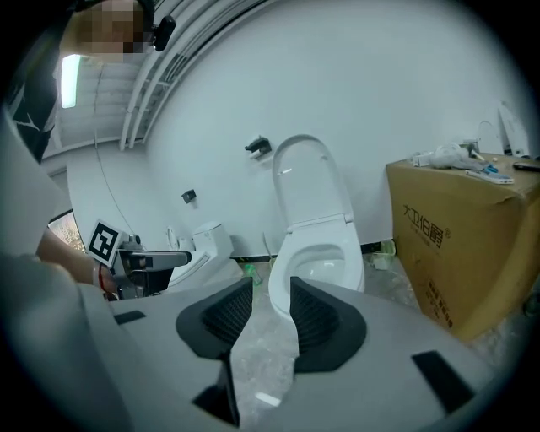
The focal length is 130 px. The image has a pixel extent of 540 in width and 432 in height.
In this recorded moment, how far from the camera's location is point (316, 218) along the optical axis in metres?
0.689

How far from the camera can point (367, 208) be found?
77.8 cm

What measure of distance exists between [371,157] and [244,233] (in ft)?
4.176

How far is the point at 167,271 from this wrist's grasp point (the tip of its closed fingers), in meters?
0.214

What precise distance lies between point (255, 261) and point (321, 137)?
1325 mm

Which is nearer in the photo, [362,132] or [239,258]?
[362,132]

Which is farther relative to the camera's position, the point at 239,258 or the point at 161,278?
the point at 239,258

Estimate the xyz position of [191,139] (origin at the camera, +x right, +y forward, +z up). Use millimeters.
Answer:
(-880, 1158, 854)

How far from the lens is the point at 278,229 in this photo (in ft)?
3.739

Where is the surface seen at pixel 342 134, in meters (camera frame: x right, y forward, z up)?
(0.460, 0.675, 0.527)

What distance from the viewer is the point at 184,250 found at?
1.428 m

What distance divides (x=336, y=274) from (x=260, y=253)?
0.907 meters

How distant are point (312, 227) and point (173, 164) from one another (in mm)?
1887

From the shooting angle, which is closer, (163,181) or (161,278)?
(161,278)

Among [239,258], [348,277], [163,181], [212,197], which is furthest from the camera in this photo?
[163,181]

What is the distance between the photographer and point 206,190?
4.342ft

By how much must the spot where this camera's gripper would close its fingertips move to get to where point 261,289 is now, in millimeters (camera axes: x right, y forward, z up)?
(-70, 863, -553)

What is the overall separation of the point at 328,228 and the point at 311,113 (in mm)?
751

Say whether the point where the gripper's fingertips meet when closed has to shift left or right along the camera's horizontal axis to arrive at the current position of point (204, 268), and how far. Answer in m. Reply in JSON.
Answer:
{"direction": "left", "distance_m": 0.530}

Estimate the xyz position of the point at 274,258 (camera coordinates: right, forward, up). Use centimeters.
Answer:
(3.9, 115.9, -39.4)

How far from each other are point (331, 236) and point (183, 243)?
5.561ft

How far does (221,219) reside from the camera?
4.568ft

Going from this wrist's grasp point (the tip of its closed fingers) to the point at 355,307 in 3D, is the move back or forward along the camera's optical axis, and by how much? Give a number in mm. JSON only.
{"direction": "back", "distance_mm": 53}

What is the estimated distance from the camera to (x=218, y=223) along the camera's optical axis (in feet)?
3.856

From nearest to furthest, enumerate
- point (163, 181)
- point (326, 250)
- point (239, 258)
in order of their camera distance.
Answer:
point (326, 250) < point (239, 258) < point (163, 181)

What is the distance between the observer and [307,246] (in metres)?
0.590

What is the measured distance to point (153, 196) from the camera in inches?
68.73
